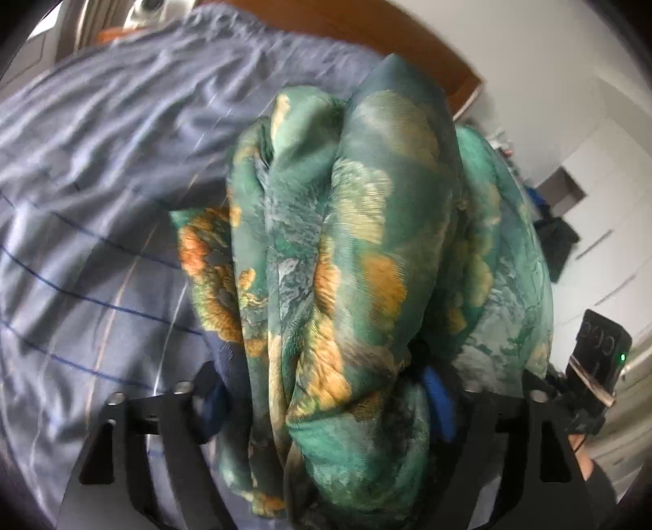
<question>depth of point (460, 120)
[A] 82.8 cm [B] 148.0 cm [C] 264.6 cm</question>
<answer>[B] 148.0 cm</answer>
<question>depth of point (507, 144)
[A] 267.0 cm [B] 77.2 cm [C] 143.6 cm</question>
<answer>[C] 143.6 cm</answer>
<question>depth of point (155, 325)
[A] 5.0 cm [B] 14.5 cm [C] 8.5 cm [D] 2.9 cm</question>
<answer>[B] 14.5 cm</answer>
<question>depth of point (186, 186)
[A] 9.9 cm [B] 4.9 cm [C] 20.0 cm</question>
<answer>[C] 20.0 cm</answer>
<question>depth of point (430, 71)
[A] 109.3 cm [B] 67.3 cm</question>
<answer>[A] 109.3 cm</answer>
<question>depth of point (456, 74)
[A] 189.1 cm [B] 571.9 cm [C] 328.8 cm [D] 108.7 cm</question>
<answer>[D] 108.7 cm</answer>
